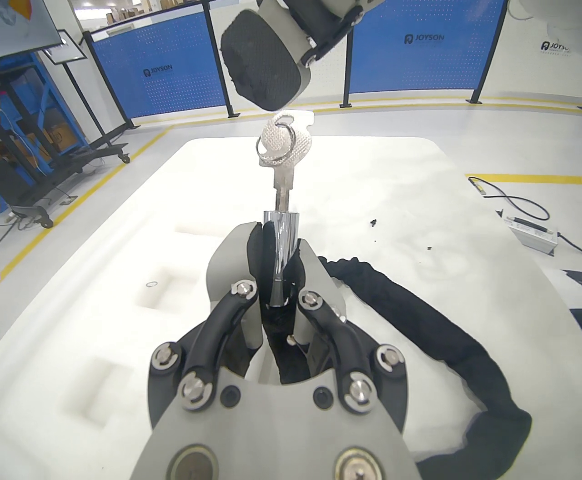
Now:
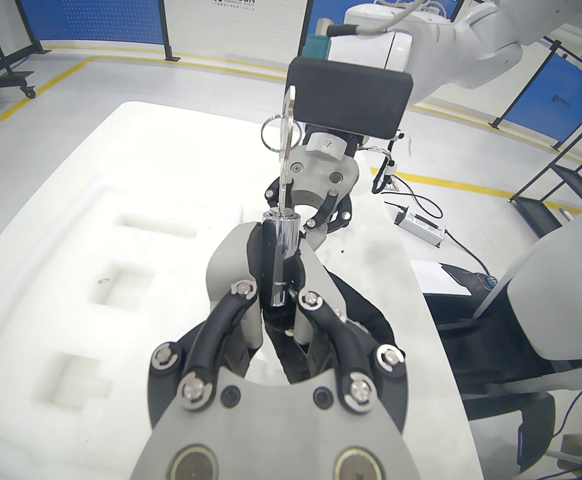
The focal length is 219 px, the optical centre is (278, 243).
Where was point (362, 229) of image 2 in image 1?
[450, 222]
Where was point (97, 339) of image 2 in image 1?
[135, 344]
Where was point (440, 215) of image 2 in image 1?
[546, 216]
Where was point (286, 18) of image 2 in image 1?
[329, 54]
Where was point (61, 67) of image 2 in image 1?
[149, 136]
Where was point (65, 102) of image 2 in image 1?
[152, 163]
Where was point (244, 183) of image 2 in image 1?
[297, 189]
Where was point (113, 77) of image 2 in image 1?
[189, 139]
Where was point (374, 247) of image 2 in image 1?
[473, 240]
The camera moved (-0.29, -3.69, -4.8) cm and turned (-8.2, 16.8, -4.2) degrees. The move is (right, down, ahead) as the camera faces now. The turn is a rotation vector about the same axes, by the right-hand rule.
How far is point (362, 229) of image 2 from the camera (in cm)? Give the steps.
Match in image 1: (450, 222)
Lens distortion: too large to triangulate
Depth by eye ≈ 39.2 cm
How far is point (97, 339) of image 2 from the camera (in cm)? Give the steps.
Match in image 1: (135, 344)
Lens distortion: too large to triangulate
Depth by eye ≈ 18.4 cm
